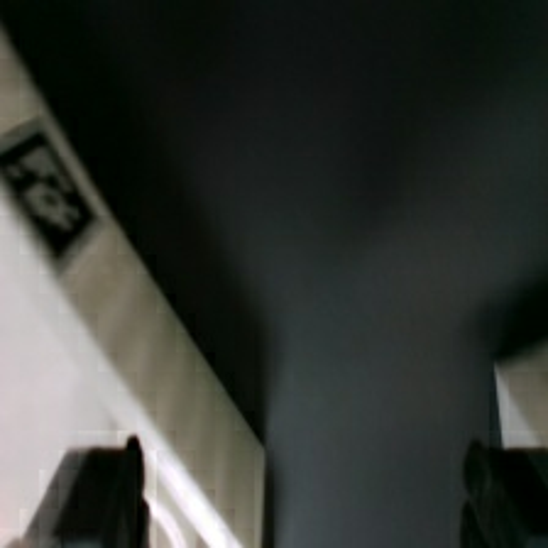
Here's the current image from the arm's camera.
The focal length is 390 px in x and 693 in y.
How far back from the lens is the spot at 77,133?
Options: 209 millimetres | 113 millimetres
113 millimetres
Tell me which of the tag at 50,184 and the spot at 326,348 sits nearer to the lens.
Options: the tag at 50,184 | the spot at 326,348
the tag at 50,184
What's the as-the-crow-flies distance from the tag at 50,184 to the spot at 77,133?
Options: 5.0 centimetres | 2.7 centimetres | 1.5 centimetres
1.5 centimetres
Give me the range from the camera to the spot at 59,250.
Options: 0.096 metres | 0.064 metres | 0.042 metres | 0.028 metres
0.096 metres
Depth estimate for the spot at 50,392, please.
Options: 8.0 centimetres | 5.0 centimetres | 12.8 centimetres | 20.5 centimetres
12.8 centimetres
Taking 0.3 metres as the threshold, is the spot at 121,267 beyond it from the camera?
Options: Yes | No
No
